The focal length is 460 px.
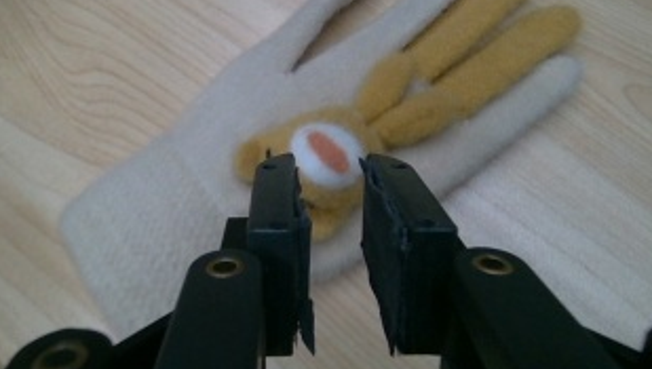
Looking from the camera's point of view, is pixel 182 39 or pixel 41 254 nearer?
pixel 41 254

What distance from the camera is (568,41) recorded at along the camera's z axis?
179 millimetres

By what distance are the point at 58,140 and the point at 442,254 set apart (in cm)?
17.1

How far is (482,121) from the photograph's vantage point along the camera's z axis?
0.17m

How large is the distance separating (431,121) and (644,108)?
0.274ft

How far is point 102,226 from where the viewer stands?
166mm

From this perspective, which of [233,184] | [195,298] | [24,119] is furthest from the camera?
[24,119]

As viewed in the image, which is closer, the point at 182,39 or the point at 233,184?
the point at 233,184

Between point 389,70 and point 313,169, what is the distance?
57 millimetres

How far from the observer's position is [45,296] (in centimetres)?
16.2

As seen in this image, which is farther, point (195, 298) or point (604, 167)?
point (604, 167)

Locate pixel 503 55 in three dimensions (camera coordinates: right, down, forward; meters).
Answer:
(0.066, -0.048, 0.173)

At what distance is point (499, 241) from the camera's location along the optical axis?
164mm

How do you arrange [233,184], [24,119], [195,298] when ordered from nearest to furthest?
[195,298] < [233,184] < [24,119]

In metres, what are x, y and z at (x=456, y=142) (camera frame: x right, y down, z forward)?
(0.047, -0.016, 0.172)

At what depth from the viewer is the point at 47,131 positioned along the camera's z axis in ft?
0.60

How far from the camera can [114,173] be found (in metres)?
0.17

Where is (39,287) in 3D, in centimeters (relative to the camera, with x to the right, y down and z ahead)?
(-10.6, 3.8, 16.3)

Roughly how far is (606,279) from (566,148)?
4.7 centimetres

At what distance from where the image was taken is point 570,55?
182 mm

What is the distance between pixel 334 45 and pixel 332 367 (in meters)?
0.12

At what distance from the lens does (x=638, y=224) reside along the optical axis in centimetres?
16.4

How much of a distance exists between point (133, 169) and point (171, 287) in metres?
0.05
